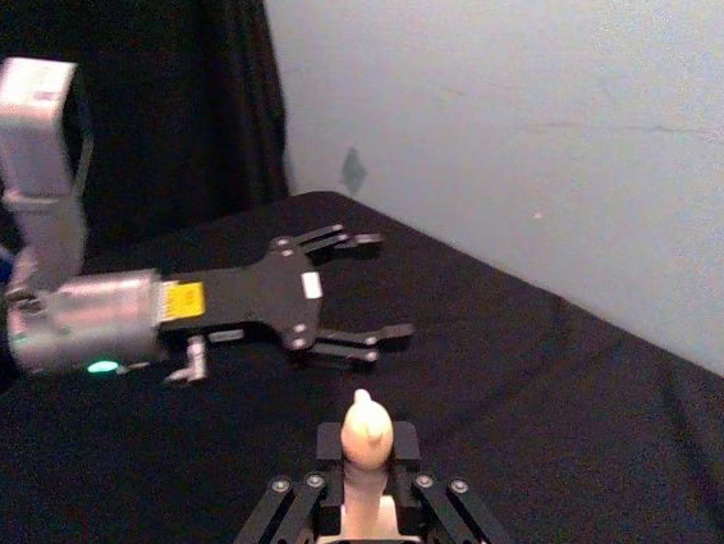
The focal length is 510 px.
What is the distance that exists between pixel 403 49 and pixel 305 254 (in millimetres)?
356

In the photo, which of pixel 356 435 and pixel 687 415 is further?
pixel 687 415

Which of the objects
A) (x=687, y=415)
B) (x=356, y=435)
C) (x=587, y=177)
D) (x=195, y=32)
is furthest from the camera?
(x=195, y=32)

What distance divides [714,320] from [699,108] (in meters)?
0.161

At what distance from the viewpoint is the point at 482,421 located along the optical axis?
375 millimetres

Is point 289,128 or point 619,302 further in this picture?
point 289,128

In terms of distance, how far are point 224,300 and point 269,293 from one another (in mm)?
26

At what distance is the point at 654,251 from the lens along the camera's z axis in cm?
41.9

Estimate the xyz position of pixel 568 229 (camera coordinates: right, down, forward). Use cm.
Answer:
(19.4, -4.0, 48.0)

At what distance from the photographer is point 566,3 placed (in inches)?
16.06

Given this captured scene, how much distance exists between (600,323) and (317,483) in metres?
0.404

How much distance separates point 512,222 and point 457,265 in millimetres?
78

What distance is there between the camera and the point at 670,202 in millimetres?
395

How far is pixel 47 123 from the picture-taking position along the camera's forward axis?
6.79 inches

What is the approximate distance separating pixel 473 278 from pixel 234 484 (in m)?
0.322

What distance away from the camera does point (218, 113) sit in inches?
33.30

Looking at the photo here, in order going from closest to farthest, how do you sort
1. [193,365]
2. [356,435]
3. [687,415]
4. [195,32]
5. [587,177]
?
[356,435], [193,365], [687,415], [587,177], [195,32]

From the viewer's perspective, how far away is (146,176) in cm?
81.5

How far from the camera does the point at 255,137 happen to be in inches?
33.75

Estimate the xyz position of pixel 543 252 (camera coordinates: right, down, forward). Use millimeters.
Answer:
(182, -19, 513)

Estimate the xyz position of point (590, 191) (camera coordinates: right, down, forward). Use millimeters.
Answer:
(200, -71, 448)

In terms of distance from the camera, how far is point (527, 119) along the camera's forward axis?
1.558ft
